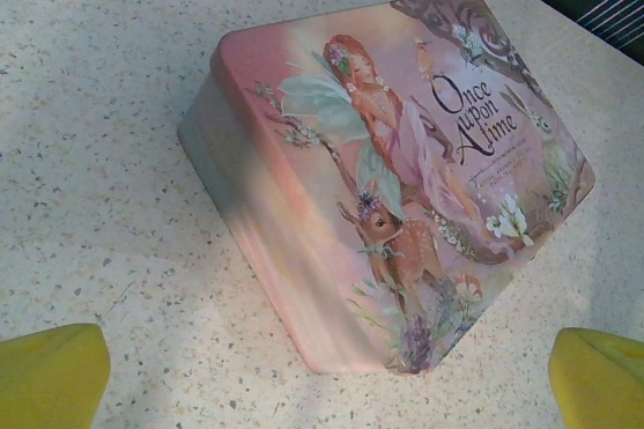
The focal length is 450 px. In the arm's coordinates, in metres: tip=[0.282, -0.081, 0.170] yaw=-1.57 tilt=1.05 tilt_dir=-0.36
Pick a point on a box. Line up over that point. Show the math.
Box: pixel (392, 174)
Spot straight below the gripper: (154, 382)
Offset right in the image: about 0.081 m
Offset up in the image: about 0.097 m
Image right, in the arm's axes = (cos(yaw), sin(yaw)) = (cos(-1.57), sin(-1.57)) = (0.001, -1.000)
Image up, in the arm's axes = (-sin(yaw), cos(yaw)) = (1.000, 0.001)
Move = offset right * image right + offset up * image up = 0.081 * (0.001, -1.000) + 0.097 * (1.000, 0.001) = (0.097, -0.081) m
Target = tip + move = (0.282, -0.081) + (0.097, -0.081) = (0.379, -0.162) m
Length of the move = sqrt(0.097^2 + (-0.081)^2) = 0.126 m
Lined up already (within 0.02 m)? 0.126 >= 0.02, so no
